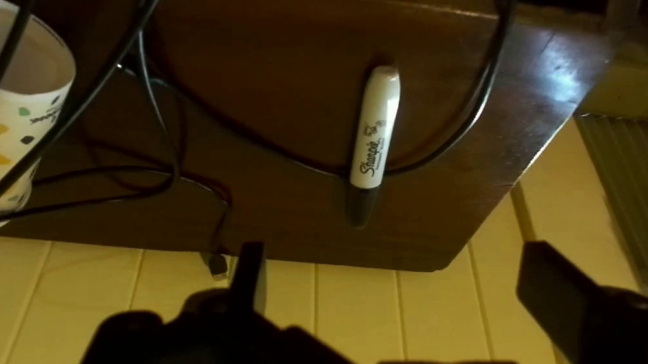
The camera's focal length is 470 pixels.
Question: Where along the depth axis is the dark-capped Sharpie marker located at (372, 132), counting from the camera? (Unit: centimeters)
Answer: About 28.7 centimeters.

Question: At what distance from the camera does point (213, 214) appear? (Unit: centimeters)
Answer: Around 37.8 centimeters.

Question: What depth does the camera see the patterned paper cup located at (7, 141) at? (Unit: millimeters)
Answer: 220 millimeters.

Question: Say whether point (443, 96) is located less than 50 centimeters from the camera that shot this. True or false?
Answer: true

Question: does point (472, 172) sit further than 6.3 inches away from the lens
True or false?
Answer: true

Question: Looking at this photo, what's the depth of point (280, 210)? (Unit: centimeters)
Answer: 37.5 centimeters.

